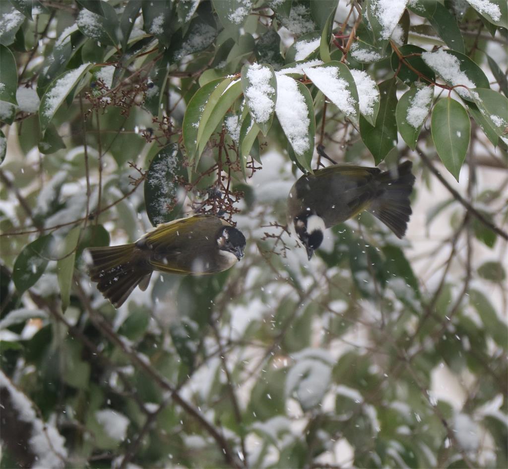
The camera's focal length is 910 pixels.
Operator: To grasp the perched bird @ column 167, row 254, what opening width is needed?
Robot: 5.5 centimetres.
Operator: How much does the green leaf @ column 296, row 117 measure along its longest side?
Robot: 9.8 centimetres.
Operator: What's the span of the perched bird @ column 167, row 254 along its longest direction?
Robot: 17.6 centimetres.
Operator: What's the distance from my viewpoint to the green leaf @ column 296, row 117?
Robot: 90.8 centimetres.
